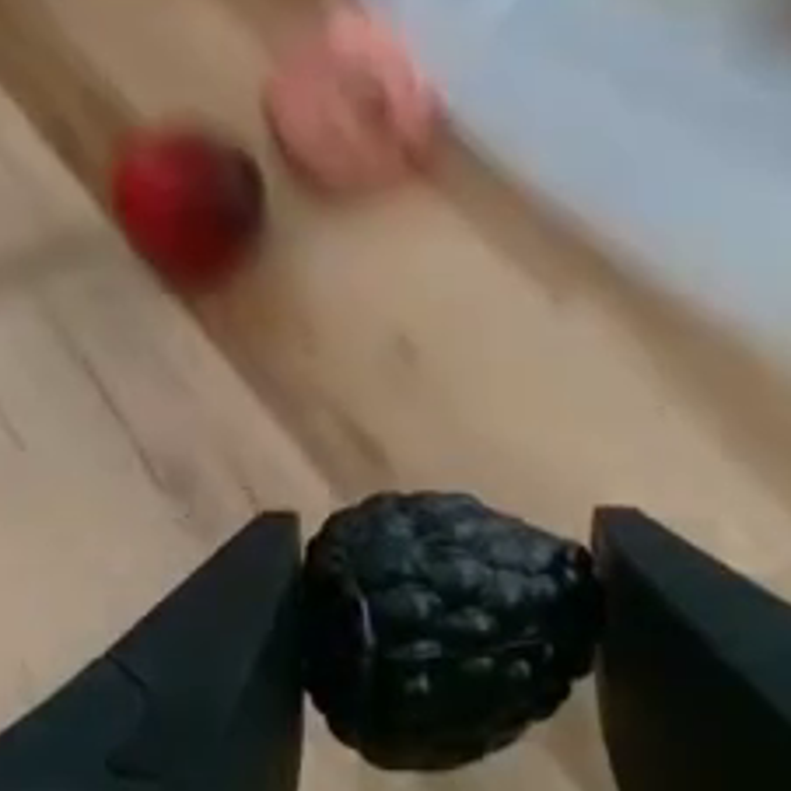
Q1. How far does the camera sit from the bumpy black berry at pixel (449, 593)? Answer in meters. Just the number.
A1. 0.091

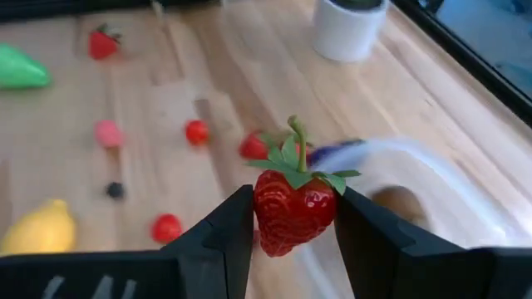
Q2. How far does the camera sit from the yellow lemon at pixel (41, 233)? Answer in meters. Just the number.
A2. 0.201

